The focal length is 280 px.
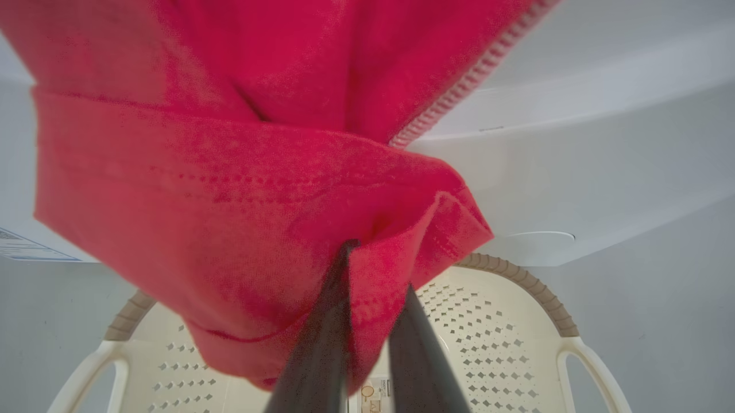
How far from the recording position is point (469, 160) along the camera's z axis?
18.9 centimetres
